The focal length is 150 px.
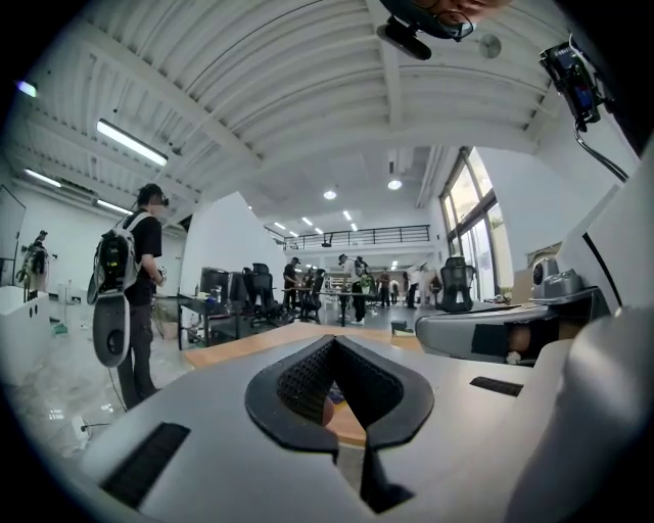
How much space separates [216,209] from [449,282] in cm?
473.7

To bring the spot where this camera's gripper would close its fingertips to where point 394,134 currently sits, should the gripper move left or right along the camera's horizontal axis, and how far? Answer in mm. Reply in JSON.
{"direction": "right", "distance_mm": 694}

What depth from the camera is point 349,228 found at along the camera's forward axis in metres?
7.137

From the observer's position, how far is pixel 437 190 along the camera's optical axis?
5217 mm

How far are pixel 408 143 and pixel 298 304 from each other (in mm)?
3168

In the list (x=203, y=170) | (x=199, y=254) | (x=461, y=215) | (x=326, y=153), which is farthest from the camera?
(x=461, y=215)

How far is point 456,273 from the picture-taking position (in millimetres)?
1905

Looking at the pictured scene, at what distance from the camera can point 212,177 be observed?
224.2cm

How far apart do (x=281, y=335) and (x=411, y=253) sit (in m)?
6.375

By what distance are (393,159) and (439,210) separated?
2.872 meters

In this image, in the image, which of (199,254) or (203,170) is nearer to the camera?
(203,170)

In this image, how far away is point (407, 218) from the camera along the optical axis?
6374mm

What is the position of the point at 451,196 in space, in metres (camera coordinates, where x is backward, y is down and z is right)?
(-4.478, -2.267, 4.283)

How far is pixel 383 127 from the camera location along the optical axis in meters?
1.382

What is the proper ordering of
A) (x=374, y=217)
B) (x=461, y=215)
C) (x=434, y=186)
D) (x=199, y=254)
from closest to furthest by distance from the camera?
1. (x=199, y=254)
2. (x=461, y=215)
3. (x=434, y=186)
4. (x=374, y=217)

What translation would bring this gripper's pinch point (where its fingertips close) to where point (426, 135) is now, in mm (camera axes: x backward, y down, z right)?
(-1159, -1435, 1049)

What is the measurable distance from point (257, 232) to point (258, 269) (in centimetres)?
282.2

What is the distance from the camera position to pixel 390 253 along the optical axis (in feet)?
20.701

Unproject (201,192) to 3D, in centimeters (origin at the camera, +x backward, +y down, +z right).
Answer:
(-263.0, -147.0, -279.9)

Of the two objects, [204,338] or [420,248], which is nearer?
[204,338]

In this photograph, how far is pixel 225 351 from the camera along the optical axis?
58.6 centimetres

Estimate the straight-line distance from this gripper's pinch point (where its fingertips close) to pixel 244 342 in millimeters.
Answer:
902

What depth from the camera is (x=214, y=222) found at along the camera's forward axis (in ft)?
9.701

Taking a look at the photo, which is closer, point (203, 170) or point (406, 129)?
point (406, 129)

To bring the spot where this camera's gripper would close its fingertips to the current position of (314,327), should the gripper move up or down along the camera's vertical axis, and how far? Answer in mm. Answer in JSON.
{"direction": "down", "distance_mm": 509}

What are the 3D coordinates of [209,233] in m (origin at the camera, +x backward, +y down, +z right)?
(-2.855, -0.583, -2.635)

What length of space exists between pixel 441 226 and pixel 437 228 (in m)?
0.187
